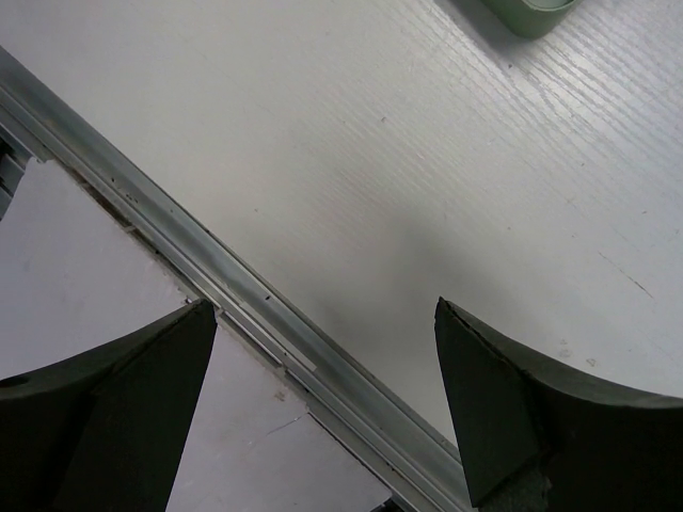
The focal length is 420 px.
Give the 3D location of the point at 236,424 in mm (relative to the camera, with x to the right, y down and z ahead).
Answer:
(-84, 129, 332)

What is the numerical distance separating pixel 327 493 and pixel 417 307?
6.78 inches

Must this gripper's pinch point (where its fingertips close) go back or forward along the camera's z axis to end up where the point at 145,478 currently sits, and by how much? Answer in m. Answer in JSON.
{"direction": "back", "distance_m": 0.052}

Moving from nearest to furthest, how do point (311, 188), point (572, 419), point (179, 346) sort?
point (572, 419) < point (179, 346) < point (311, 188)

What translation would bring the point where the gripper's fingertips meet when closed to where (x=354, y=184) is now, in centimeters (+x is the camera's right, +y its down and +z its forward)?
(1.4, -6.5, 10.9)

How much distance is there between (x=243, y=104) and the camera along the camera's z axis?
0.264 meters

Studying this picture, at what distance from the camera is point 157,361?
0.337ft

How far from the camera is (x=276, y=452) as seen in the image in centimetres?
32.9

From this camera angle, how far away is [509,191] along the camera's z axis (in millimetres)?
235

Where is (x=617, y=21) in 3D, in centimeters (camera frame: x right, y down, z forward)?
(13.4, -11.7, 20.1)

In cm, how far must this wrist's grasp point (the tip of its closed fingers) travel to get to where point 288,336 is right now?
17.9

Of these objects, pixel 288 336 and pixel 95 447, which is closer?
pixel 95 447

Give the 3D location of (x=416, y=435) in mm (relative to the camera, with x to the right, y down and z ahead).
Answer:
(55, 127, 304)

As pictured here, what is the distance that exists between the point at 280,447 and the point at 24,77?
1.150 ft

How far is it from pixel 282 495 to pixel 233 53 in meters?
0.332

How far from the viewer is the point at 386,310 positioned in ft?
0.903

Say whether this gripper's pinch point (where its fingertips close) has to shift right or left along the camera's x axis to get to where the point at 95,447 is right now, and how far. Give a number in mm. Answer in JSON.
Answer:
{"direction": "left", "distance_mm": 40}

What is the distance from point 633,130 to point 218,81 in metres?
0.238

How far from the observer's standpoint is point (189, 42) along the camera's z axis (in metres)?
0.262

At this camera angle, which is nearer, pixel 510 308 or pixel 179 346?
pixel 179 346

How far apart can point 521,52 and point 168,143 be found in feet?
0.742

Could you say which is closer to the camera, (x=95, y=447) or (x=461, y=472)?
(x=95, y=447)

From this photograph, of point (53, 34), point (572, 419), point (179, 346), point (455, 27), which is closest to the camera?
point (572, 419)

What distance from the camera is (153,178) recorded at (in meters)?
0.296

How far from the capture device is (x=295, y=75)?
0.250 metres

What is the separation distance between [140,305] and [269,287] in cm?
10.9

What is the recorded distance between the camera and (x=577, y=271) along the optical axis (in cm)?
23.6
